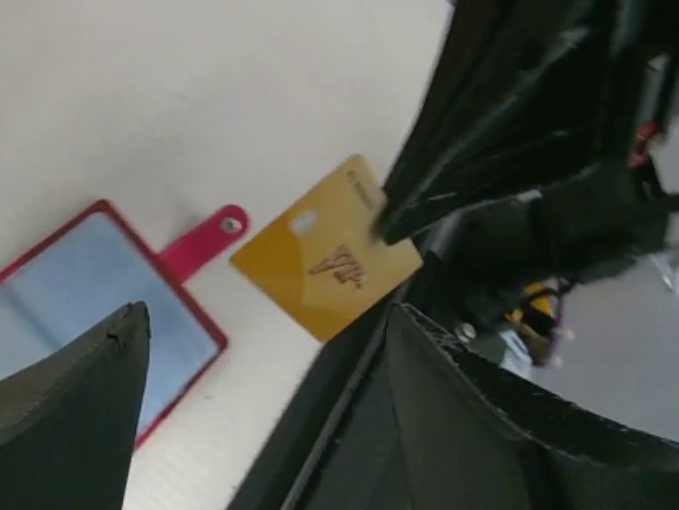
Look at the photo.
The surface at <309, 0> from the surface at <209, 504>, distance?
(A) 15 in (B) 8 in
(A) 15 in
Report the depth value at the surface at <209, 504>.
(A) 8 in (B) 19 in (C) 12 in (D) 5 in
(C) 12 in
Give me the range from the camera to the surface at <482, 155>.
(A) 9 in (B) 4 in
(A) 9 in
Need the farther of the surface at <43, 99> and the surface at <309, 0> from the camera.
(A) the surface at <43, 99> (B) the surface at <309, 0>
(B) the surface at <309, 0>
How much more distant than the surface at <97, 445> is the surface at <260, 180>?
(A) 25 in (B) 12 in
(B) 12 in
